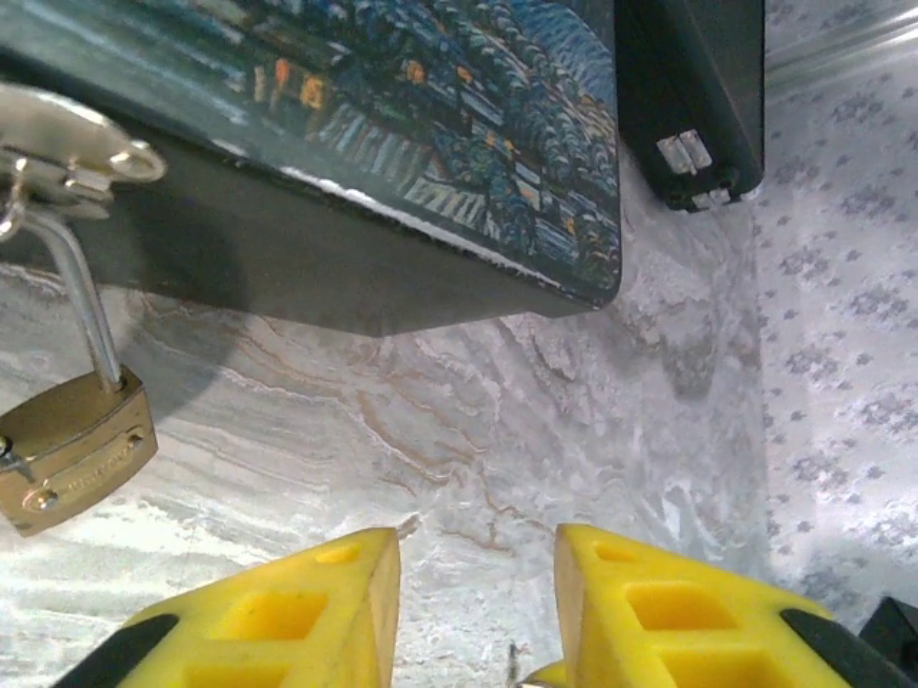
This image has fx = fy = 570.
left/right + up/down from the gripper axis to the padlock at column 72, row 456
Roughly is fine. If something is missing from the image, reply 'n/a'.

7 centimeters left, 1 centimeter up.

